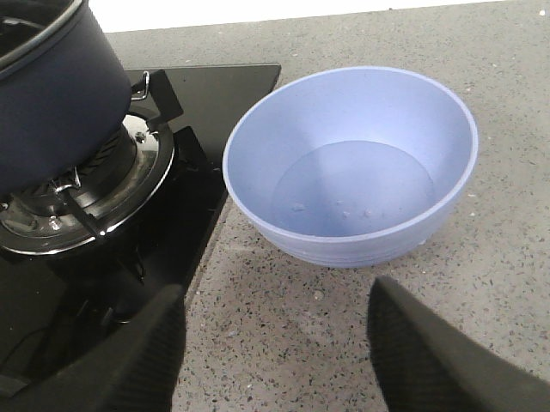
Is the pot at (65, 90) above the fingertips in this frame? Yes.
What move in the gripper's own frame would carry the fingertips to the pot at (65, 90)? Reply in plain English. Expressed in the hand's own frame, the displacement to the pot at (65, 90) is 13.5 cm left, 3.9 cm up and 18.4 cm forward.
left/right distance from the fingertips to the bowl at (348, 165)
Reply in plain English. Relative to the jaws, the side-to-side position of the bowl is 5.6 cm right.
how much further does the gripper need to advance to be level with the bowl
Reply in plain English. Projected onto the approach axis, the distance from the fingertips to the bowl comes to 20.8 cm.
